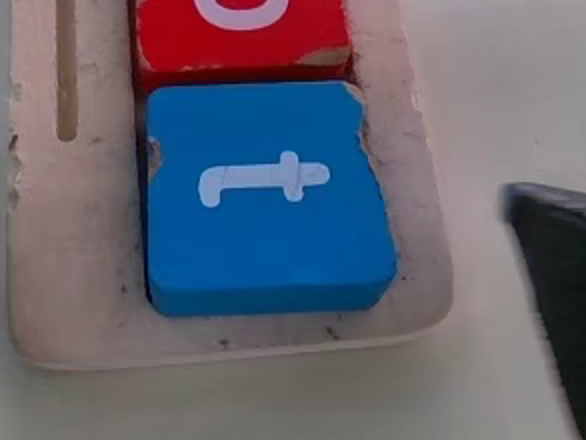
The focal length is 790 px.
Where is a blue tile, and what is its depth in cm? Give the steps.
Position in the image: (265, 203)
Edges: (146, 201), (380, 195)
Span in pixels = √((380 - 146)² + (201 - 195)²) = 234 px
True span ≈ 3.0 cm
Depth = focal length × true span / span in pixels = 790 × 3.0 / 234 = 10.1 cm
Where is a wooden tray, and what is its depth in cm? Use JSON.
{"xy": [83, 317], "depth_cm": 10.4}
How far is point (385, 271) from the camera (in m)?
0.098
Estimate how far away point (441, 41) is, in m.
0.121
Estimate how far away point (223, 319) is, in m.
0.104
